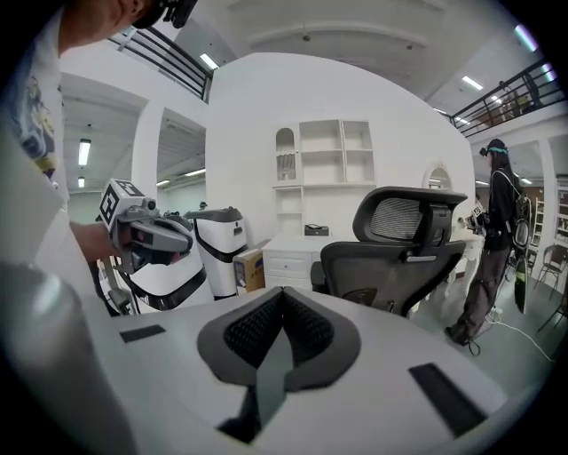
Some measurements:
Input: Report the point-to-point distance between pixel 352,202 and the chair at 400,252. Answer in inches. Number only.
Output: 42.8
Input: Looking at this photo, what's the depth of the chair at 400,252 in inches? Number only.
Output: 11.5
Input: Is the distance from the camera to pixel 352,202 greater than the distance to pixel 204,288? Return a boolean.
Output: True
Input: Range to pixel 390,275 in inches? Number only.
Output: 14.2
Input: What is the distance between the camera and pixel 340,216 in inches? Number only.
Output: 52.0
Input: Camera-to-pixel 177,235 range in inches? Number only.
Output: 6.8
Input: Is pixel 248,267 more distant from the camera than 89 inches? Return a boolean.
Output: False
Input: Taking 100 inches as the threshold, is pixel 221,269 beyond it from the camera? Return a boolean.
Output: False
